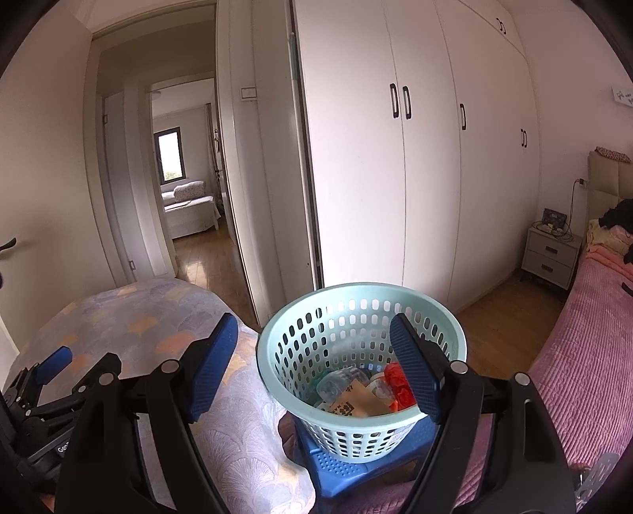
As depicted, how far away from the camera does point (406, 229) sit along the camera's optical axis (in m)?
0.848

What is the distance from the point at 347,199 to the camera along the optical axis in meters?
0.700

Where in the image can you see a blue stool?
(340, 471)

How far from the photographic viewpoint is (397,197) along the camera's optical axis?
2.562 ft

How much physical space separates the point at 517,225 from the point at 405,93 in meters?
1.323

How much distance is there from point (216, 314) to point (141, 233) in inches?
90.29

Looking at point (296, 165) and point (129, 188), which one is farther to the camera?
point (129, 188)

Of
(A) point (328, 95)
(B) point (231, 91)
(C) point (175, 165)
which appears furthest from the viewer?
(C) point (175, 165)

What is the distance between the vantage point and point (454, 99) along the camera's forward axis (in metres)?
0.744

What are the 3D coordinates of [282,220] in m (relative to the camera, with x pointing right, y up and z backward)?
(-0.142, 0.156, -1.035)

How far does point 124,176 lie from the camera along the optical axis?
5.561 feet

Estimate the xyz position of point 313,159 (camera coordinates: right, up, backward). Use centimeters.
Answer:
(-0.6, 25.7, -61.2)

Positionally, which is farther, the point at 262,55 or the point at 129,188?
the point at 129,188

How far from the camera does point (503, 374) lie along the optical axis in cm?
79.4

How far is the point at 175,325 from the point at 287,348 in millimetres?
172

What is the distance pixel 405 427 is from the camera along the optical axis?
223 millimetres

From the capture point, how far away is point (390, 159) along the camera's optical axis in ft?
2.364

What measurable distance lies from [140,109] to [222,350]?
2663mm
